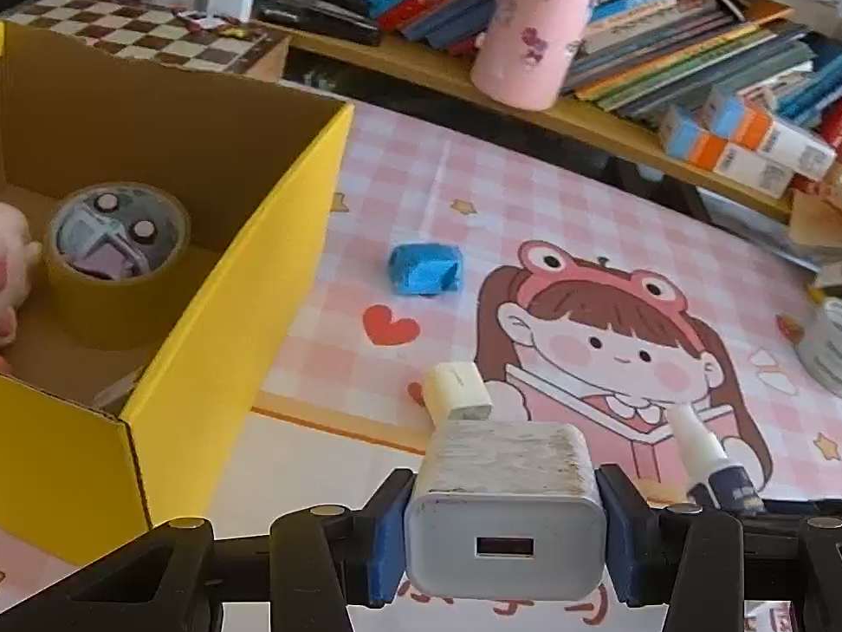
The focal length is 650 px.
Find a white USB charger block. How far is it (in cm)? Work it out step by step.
Position in the image: (507, 511)
Opposite edges: (408, 508), (604, 513)
Size in the image = √((604 - 408)² + (513 - 508)²) = 196 px
True size ≈ 3.7 cm
Distance from the camera = focal length · true size / size in the image = 650 · 3.7 / 196 = 12.3 cm
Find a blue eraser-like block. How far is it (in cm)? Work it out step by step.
Position in the image: (424, 269)
Opposite edges: (387, 270), (463, 270)
Size in the image = 463 - 387 = 76 px
True size ≈ 4.6 cm
Distance from the camera = focal length · true size / size in the image = 650 · 4.6 / 76 = 39.3 cm
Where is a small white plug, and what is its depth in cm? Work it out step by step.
Position in the image: (457, 392)
Opposite edges: (422, 398), (485, 386)
Size in the image = √((485 - 422)² + (398 - 386)²) = 64 px
True size ≈ 3.2 cm
Distance from the camera = focal length · true size / size in the image = 650 · 3.2 / 64 = 32.5 cm
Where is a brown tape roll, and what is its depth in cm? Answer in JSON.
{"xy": [117, 264], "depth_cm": 27.3}
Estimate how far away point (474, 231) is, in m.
0.466
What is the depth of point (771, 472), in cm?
38.3
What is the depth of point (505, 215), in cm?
49.8
